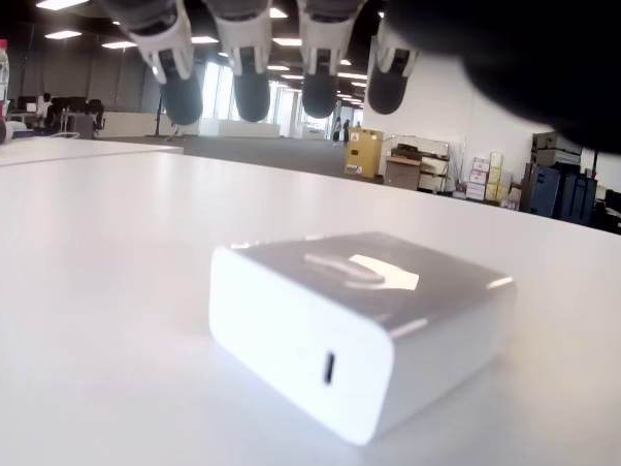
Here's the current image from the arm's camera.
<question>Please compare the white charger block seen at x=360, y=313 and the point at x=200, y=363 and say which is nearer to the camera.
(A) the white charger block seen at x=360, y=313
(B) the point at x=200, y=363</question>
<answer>A</answer>
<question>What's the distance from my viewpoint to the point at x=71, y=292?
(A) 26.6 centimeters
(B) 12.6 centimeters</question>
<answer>B</answer>
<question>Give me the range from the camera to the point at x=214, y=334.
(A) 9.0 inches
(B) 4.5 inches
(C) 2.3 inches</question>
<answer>B</answer>
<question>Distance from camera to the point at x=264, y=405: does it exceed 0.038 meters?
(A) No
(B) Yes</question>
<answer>B</answer>
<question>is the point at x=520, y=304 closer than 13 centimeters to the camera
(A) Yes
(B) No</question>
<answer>B</answer>
